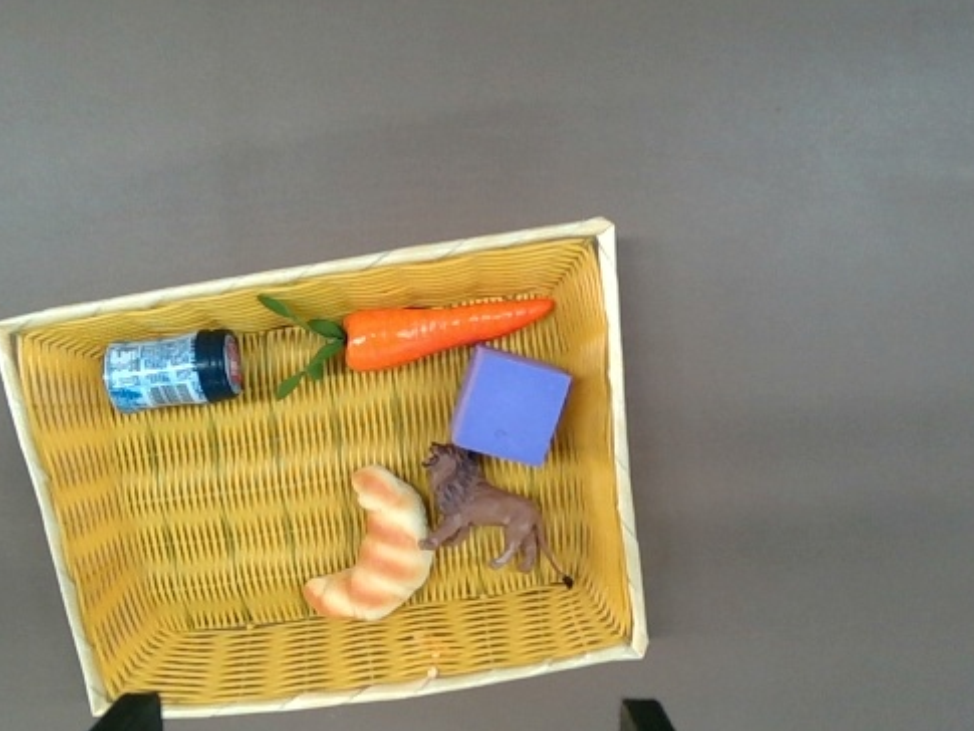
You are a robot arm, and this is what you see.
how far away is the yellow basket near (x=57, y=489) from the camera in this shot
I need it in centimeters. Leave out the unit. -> 51.2
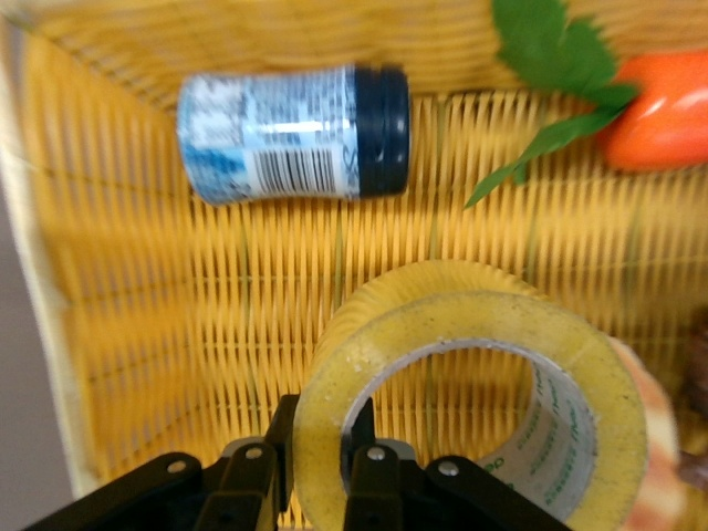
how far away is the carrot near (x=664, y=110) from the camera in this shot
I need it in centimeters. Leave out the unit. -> 14.5
